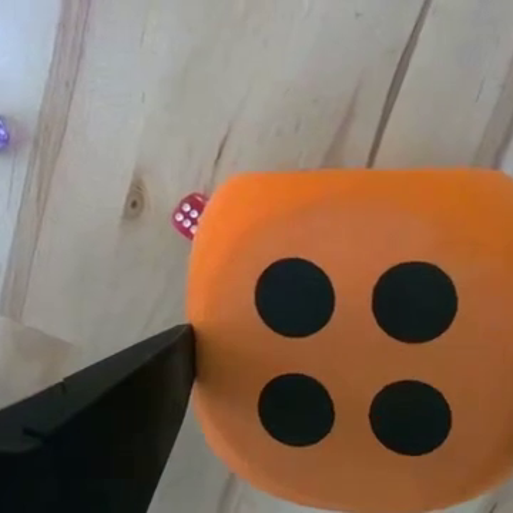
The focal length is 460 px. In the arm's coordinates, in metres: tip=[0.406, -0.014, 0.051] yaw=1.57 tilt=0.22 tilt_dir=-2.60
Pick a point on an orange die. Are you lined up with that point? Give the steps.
Orange die: pixel (365, 297)
Spot straight below the gripper: (365, 340)
Gap right in the picture ≈ 0.000 m
Gap up in the picture ≈ 0.013 m
Picture right, in the arm's axes = (cos(yaw), sin(yaw)) = (cos(1.57), sin(1.57)) = (0.001, 1.000)
Picture up, in the arm's axes = (-sin(yaw), cos(yaw)) = (-1.000, 0.001)
Move = gap right · picture right + gap up · picture up = 0.000 · (0.001, 1.000) + 0.013 · (-1.000, 0.001) = (-0.013, 0.000) m
Goal = tip + move = (0.406, -0.014) + (-0.013, 0.000) = (0.393, -0.014) m
Distance to move = √((-0.013)² + 0.000²) = 0.013 m
Lined up (within 0.02 m)? 0.013 < 0.02, so yes
